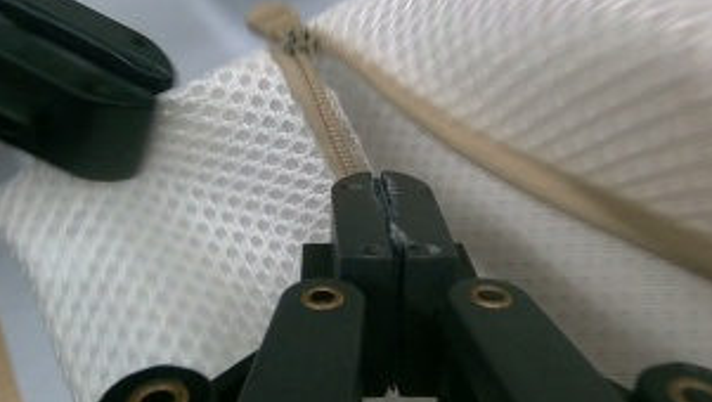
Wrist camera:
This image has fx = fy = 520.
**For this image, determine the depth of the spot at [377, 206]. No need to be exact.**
It's 9 cm away.

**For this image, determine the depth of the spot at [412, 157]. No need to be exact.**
It's 14 cm away.

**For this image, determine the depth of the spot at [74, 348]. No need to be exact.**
It's 10 cm away.

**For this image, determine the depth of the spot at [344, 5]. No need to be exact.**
It's 17 cm away.

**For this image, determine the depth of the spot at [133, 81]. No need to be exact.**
It's 10 cm away.

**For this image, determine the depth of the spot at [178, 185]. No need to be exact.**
It's 13 cm away.

